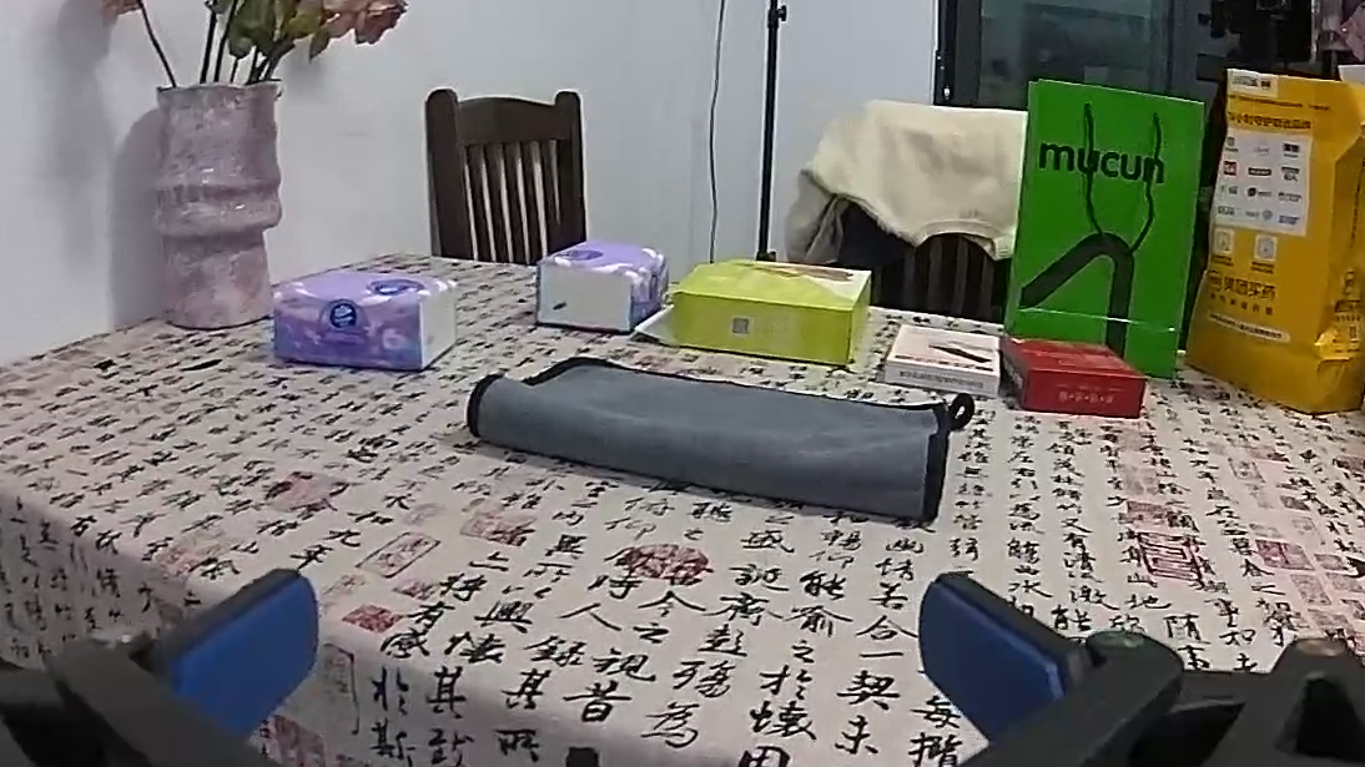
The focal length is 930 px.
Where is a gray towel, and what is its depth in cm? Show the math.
Pixel: (698, 432)
Edges: (468, 410), (946, 459)
Span in the image = √((946 − 468)² + (459 − 410)²) = 481 px
Actual span ≈ 29.9 cm
Depth = focal length × actual span / span in the image = 930 × 29.9 / 481 = 57.8 cm
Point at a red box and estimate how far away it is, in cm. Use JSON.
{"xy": [1052, 376], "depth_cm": 69.8}
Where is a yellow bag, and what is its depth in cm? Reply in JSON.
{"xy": [1288, 308], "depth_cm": 71.2}
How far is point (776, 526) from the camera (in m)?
0.502
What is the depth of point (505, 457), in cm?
59.2
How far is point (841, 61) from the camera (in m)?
2.215
